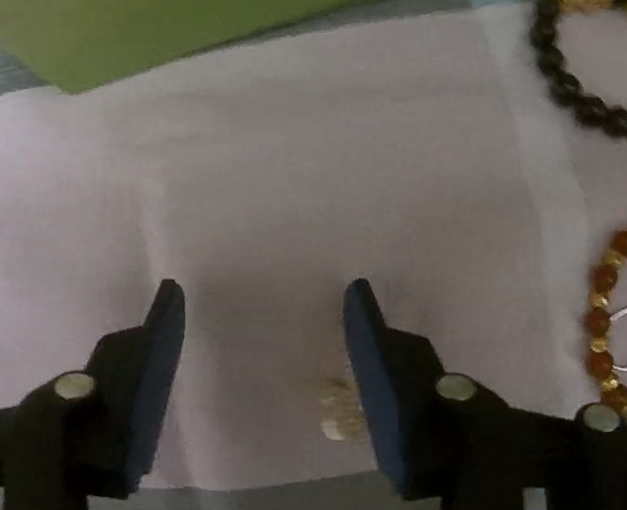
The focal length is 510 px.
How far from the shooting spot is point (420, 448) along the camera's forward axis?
7.3cm

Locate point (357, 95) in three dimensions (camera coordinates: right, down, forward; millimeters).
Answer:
(13, -45, 140)

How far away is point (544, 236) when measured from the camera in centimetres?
13.3

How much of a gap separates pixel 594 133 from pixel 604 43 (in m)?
0.033

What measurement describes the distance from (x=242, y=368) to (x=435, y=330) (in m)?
0.053

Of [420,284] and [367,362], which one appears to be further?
[420,284]

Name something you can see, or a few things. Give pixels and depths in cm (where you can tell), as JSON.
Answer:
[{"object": "black-and-gold bead bracelet", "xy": [621, 70]}, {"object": "small pale ornament", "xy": [337, 406], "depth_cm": 13.3}]

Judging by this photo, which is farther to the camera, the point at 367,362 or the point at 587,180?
the point at 587,180

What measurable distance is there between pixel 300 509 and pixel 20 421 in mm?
88

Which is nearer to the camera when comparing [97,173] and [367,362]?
[367,362]

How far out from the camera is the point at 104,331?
138 mm

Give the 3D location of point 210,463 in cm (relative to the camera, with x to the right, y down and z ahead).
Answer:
(-2.7, 6.0, 13.3)

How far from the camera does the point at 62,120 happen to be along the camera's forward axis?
14.4cm

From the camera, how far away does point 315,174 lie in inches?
5.46

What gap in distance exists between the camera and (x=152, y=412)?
0.088 metres

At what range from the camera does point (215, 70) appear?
0.143 meters

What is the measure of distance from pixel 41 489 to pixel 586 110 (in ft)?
0.528

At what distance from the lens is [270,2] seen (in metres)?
0.126
